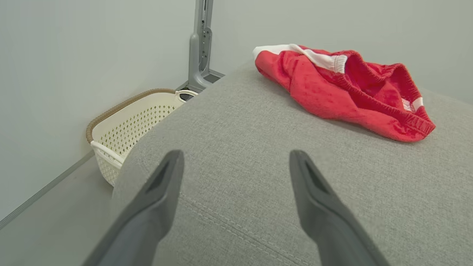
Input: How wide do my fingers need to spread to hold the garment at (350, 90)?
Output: It's about 10 centimeters across.
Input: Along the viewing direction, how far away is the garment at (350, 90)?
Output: Somewhere near 34 centimeters.
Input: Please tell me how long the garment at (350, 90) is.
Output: close to 25 centimeters
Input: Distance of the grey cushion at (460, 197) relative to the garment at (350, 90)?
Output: Just about 17 centimeters.
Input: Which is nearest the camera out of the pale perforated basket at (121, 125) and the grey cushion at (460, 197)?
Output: The grey cushion, by the look of it.
